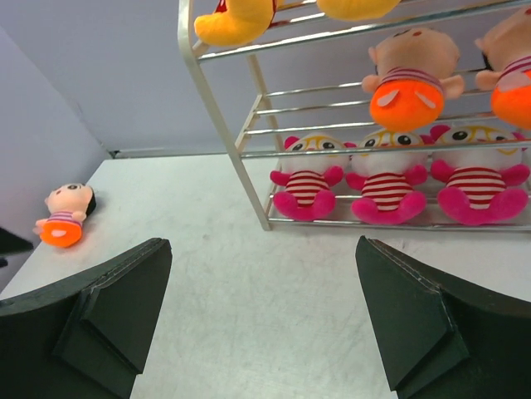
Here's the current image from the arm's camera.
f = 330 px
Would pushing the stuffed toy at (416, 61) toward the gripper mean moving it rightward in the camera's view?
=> no
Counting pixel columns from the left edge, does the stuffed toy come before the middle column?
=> no
